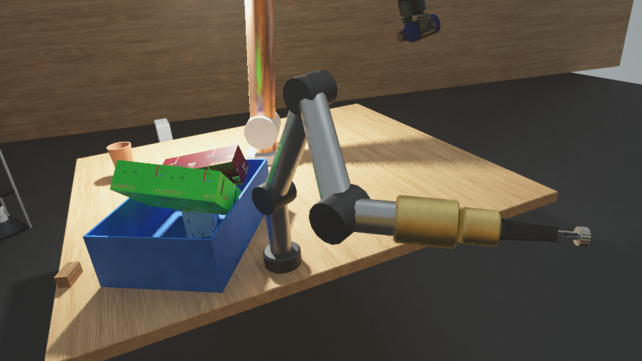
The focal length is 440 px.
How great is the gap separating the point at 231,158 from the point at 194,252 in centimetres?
27.6

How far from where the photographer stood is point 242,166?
3.457 ft

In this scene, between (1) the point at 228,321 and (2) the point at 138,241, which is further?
(1) the point at 228,321

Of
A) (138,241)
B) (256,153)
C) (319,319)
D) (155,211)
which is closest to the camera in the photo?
(138,241)

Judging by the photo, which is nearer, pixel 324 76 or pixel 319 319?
pixel 324 76

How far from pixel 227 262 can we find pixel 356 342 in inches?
32.08

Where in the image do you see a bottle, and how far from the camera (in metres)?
(415, 31), 1.235 metres

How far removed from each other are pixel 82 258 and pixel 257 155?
583 mm

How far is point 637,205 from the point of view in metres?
2.179

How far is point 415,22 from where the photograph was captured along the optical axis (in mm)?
1243

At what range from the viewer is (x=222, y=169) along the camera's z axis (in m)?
1.015

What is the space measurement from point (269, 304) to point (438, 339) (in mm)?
646

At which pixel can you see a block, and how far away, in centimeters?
(68, 274), 88.1 centimeters

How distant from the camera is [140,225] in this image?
100.7 centimetres

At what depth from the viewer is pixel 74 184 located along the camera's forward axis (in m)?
1.366

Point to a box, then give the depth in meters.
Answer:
(175,187), 0.832 meters

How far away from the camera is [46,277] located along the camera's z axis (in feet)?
6.498

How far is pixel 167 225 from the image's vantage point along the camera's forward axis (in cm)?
108.3

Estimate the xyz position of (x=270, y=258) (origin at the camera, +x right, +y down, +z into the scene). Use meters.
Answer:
(-0.101, 0.155, 0.869)

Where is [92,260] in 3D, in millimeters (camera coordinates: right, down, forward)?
(-446, 156, 852)
